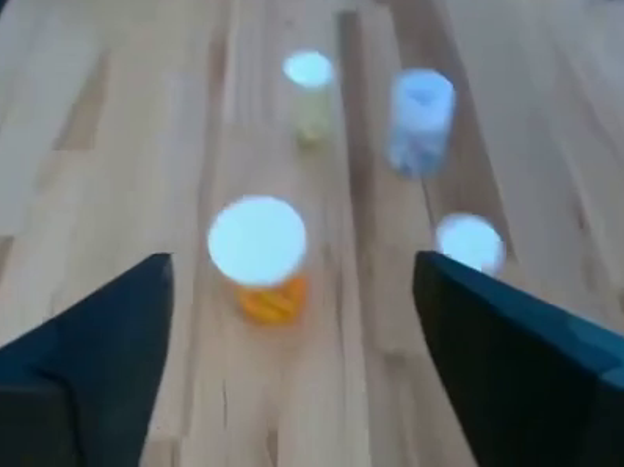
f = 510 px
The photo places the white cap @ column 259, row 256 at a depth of 0.230 metres.
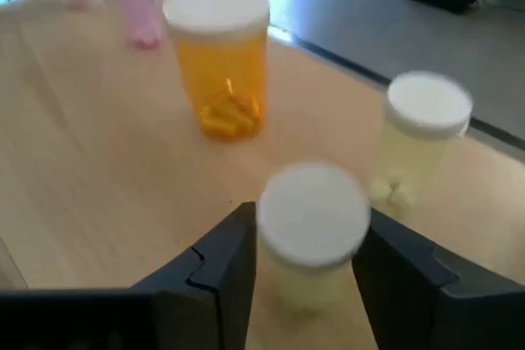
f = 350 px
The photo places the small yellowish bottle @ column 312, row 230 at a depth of 0.087 metres.
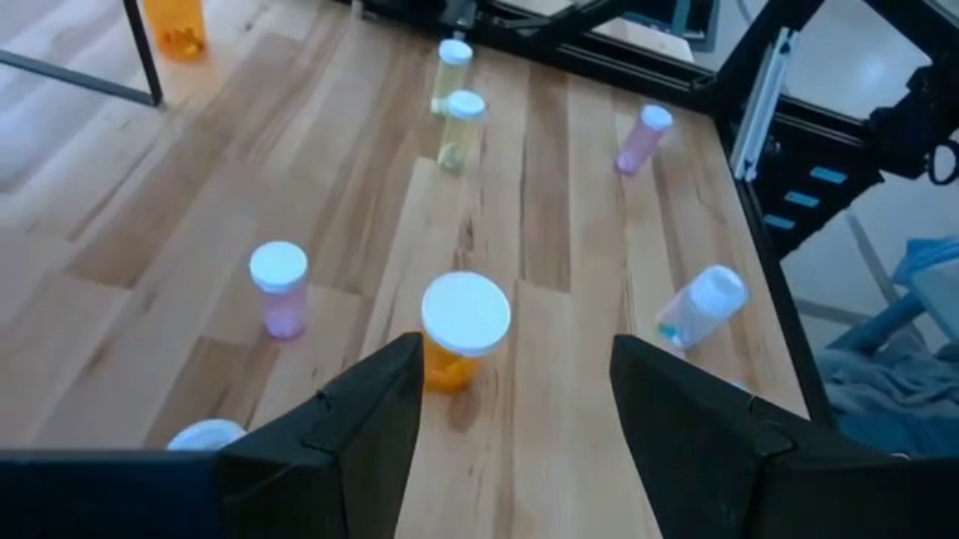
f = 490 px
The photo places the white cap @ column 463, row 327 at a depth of 0.236 metres.
